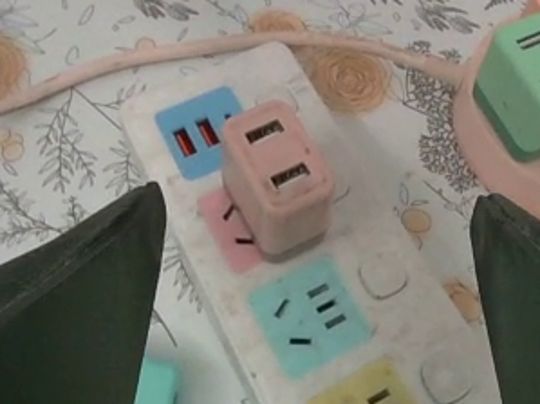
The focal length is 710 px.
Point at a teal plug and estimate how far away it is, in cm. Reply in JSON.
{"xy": [535, 89], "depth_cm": 25.7}
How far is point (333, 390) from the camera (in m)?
0.24
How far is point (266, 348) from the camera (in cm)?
24.4
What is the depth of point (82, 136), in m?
0.31
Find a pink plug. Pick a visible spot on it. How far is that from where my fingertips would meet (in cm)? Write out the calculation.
Where the fingertips would meet: pixel (316, 209), depth ≈ 14.9 cm
Pink plug: pixel (275, 174), depth ≈ 22.8 cm
Forward = object depth - fingertip depth = 22.8 - 14.9 = 7.9 cm
Right of the fingertips ≈ -1.4 cm
Down from the fingertips ≈ -0.1 cm
Total distance = √(forward² + right² + down²) = √(7.9² + (-1.4)² + (-0.1)²) = 8.0 cm
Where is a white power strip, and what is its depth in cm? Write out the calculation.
Pixel: (367, 374)
Edges: (233, 361), (427, 269)
Span in the image = √((427 - 233)² + (361 - 269)²) = 215 px
Actual span ≈ 7.7 cm
Distance = focal length × actual span / span in the image = 710 × 7.7 / 215 = 25.4 cm
